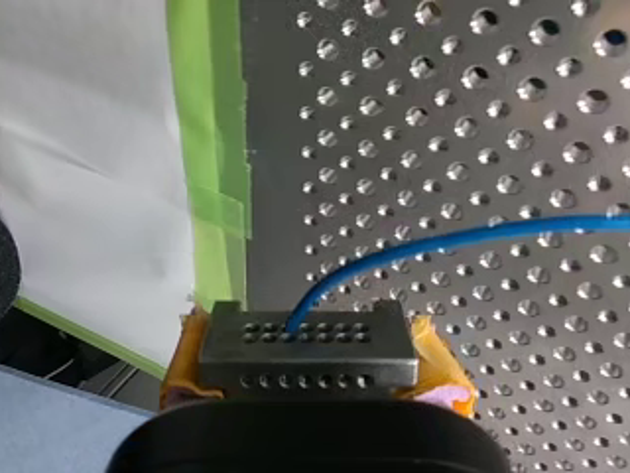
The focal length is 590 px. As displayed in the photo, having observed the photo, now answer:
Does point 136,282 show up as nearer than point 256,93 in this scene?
No

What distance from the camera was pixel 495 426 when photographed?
327mm

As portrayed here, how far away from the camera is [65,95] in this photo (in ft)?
1.176

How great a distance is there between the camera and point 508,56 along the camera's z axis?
0.695ft

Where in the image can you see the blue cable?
(467, 235)

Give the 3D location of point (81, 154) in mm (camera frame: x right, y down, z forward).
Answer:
(-153, -53, 385)

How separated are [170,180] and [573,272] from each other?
21.9cm

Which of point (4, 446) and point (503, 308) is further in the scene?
point (4, 446)

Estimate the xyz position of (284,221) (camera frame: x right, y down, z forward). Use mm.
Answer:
(-16, -8, 314)

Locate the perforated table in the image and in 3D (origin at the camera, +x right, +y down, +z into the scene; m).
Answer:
(566, 89), at (0.086, -0.050, 0.208)

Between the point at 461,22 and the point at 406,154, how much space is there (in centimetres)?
6.0

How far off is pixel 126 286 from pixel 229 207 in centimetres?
16.1

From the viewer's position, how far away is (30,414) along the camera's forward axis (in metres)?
0.542

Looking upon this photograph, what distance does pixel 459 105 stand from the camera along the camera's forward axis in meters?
0.229

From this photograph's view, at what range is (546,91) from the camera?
0.694 feet

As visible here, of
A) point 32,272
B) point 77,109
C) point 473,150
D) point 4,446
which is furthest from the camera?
point 4,446

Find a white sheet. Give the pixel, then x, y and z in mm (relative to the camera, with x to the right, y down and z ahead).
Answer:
(73,156), at (-161, -53, 392)

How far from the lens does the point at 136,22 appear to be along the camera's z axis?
0.944 feet

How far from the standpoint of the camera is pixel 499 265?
265 millimetres

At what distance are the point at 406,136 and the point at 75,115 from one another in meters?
0.221
